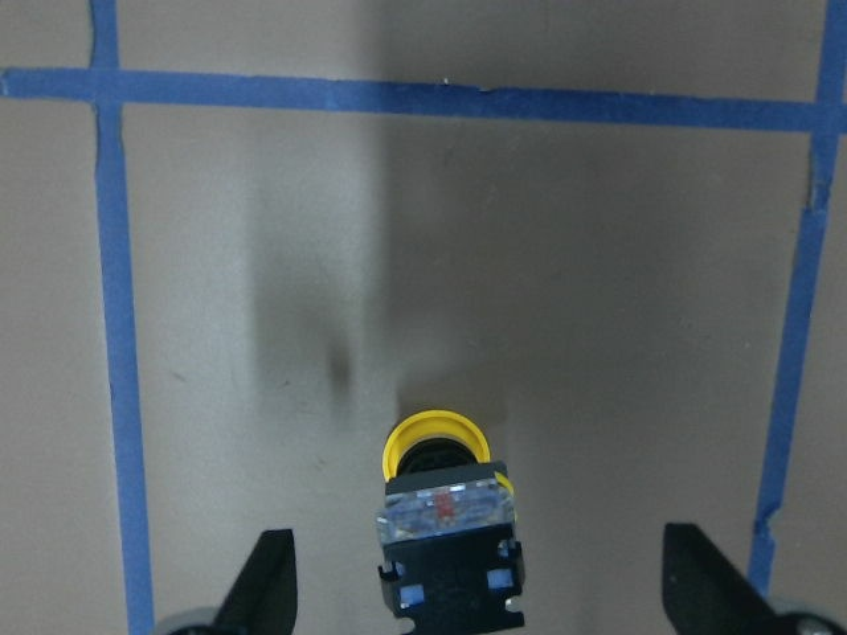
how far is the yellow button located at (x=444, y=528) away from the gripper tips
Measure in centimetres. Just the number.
1.1
